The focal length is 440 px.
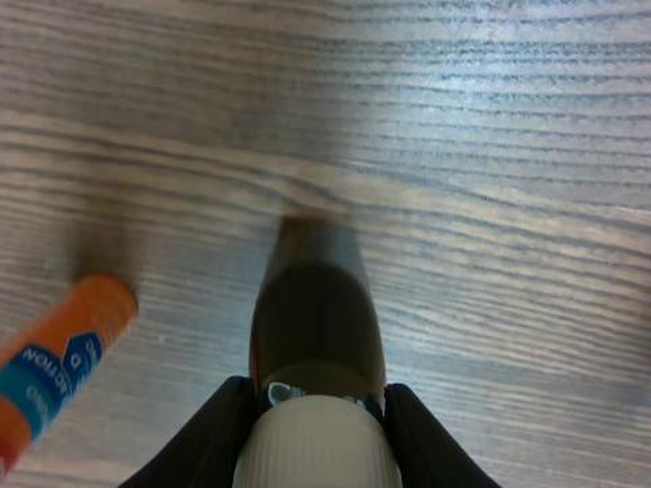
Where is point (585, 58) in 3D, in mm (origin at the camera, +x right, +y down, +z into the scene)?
(84, -60, 143)

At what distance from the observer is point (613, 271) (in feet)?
0.550

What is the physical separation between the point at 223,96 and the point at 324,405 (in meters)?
0.113

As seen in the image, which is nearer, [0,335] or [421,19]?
[421,19]

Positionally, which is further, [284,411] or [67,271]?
[67,271]

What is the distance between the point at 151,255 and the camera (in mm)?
172

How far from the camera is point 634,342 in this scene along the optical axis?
0.585 ft

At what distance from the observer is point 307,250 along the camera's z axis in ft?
0.539

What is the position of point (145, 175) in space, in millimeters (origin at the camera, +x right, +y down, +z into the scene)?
(-66, -25, 161)

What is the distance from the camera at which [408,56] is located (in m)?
0.144

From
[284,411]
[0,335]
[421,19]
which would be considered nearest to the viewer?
[284,411]

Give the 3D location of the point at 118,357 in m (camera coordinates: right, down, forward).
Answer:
(-0.090, 0.049, 0.189)

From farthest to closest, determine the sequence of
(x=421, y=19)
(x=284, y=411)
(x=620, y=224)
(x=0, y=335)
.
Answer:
(x=0, y=335) > (x=620, y=224) > (x=421, y=19) > (x=284, y=411)

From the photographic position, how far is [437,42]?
0.142m

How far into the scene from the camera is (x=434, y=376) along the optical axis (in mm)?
187

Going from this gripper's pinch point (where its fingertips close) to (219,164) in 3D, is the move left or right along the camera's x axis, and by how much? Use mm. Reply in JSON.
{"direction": "left", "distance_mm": 35}

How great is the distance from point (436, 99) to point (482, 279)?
0.230 ft

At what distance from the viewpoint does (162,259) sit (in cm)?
17.2

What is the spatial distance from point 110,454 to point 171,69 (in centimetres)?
18.0

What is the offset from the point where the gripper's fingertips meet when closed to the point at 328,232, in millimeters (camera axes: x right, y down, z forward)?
(4, -38, 71)

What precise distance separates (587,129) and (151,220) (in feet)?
0.522

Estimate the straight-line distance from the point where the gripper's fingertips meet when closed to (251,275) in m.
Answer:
0.085

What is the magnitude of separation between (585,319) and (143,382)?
0.615ft

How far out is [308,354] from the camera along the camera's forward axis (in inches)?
3.71

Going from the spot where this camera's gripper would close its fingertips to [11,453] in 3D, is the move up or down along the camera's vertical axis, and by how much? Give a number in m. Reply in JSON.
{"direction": "down", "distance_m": 0.019}

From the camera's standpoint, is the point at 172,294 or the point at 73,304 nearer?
the point at 73,304

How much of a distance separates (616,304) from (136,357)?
19.8 centimetres
